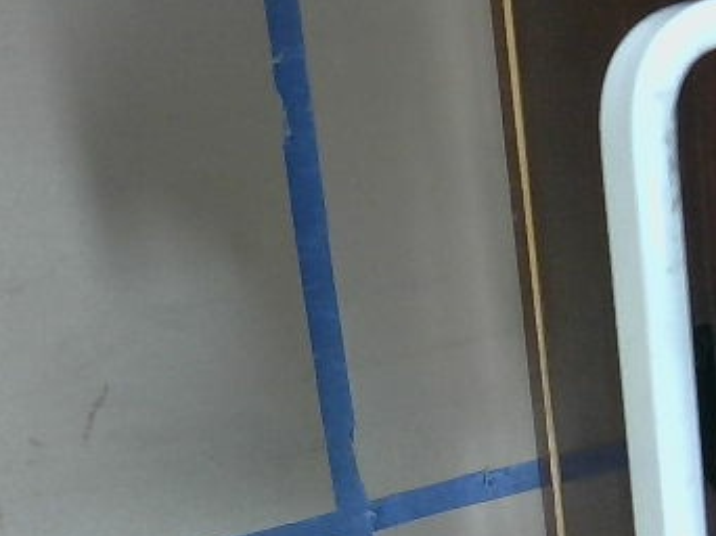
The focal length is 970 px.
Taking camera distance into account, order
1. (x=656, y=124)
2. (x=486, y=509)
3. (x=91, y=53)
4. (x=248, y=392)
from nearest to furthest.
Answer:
1. (x=656, y=124)
2. (x=91, y=53)
3. (x=248, y=392)
4. (x=486, y=509)

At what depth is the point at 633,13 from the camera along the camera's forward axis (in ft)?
0.676

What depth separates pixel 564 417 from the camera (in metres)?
0.294

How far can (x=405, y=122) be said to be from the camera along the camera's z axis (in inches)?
11.59

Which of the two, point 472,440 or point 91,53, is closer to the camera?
point 91,53

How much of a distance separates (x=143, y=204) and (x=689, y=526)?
184 mm

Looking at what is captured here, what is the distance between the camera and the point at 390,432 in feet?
1.017

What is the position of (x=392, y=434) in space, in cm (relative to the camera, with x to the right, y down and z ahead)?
(1.1, 5.2, 31.0)

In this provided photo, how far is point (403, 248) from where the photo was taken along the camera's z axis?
301mm

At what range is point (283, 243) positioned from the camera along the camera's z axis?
294 millimetres

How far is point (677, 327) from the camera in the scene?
146mm

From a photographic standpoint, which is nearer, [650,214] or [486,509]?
[650,214]

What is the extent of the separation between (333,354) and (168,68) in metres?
0.099

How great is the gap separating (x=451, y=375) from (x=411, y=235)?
0.156 ft

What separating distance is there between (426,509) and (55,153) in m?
0.158

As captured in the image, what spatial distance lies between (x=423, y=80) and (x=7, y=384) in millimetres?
149

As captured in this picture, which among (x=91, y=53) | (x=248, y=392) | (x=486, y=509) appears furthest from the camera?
(x=486, y=509)

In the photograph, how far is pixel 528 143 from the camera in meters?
0.285

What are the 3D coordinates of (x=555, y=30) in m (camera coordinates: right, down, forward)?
(0.052, -0.063, 0.251)

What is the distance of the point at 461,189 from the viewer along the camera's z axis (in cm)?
30.2

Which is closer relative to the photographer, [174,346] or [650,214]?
[650,214]

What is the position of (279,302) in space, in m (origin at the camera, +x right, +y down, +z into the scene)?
(-0.023, 0.010, 0.296)

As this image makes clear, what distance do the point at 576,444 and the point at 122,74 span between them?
0.170 m
